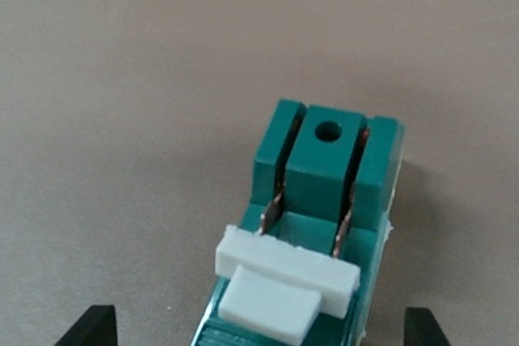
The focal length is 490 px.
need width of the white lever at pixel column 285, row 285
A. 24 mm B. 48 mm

A

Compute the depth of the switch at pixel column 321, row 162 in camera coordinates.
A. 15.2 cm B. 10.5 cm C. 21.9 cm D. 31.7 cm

A

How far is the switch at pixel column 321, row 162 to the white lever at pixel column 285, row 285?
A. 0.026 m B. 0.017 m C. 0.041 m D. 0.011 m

C

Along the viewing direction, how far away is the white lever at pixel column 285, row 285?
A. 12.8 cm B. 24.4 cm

A

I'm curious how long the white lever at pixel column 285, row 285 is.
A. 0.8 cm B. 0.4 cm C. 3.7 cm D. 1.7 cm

C

